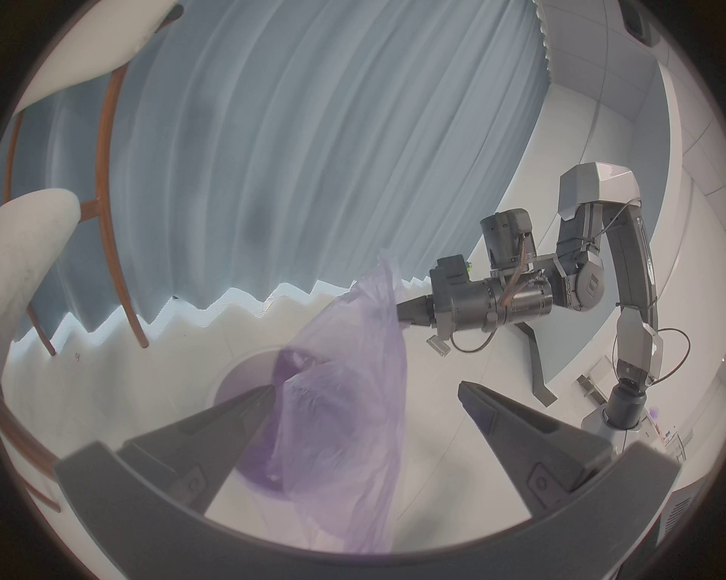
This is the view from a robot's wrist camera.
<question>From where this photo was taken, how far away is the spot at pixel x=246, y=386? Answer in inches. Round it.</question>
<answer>11 in</answer>
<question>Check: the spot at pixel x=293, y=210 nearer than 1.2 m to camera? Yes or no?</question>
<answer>yes</answer>
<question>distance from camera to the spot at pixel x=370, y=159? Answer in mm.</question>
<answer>647 mm</answer>
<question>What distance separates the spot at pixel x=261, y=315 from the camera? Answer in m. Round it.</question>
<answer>0.68 m</answer>
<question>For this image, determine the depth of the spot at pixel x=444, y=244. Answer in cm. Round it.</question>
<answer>143 cm</answer>
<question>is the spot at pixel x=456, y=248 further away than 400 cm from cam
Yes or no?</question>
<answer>no</answer>
